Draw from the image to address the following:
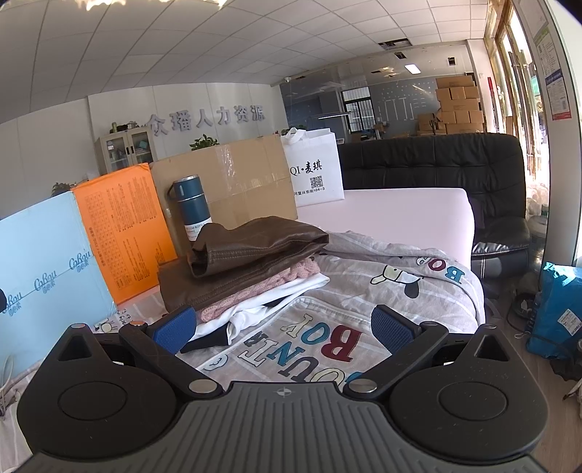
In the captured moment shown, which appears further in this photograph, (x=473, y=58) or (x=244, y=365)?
(x=473, y=58)

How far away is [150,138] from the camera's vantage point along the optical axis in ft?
11.275

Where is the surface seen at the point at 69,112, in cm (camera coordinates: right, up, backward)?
(-301.4, 183.3, -261.9)

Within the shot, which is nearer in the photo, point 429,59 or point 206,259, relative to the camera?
point 206,259

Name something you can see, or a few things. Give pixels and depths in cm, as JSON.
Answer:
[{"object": "blue bottle", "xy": [193, 207], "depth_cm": 56.5}, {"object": "grey striped garment", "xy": [364, 291], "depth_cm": 34.6}, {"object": "black sofa", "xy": [455, 171], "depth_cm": 138.8}, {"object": "white bag", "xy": [317, 171], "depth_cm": 91.1}, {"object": "cardboard box", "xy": [236, 178], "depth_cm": 70.5}]

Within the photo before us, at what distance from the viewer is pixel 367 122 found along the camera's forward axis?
5599 millimetres

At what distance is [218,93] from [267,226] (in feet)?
16.761

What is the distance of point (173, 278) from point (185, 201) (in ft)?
0.786

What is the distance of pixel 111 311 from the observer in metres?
0.464

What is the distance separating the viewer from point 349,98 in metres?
5.495

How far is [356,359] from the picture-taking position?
0.853 ft

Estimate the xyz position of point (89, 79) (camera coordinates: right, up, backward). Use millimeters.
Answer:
(-2452, 2065, -2330)

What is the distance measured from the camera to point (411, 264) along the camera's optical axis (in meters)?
0.372

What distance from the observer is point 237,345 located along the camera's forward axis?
1.063ft

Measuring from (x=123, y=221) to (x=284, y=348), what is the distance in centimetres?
44.6

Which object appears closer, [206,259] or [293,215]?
[206,259]

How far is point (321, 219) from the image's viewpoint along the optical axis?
30.33 inches

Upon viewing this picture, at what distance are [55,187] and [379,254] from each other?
3.981m
